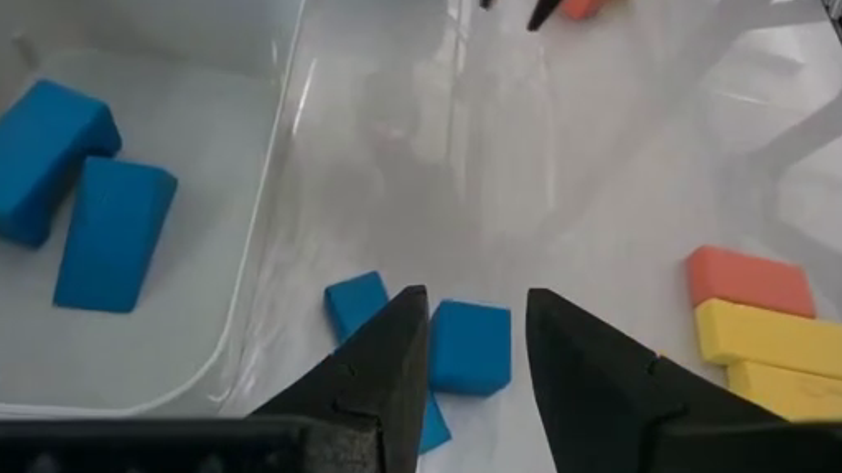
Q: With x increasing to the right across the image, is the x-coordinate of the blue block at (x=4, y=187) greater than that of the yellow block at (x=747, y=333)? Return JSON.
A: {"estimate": "no"}
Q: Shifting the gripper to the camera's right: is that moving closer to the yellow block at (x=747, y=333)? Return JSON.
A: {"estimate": "yes"}
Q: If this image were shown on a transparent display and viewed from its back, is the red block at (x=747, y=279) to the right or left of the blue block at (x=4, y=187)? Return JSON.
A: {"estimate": "left"}
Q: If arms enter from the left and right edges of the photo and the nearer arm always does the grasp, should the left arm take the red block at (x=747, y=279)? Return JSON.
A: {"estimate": "no"}
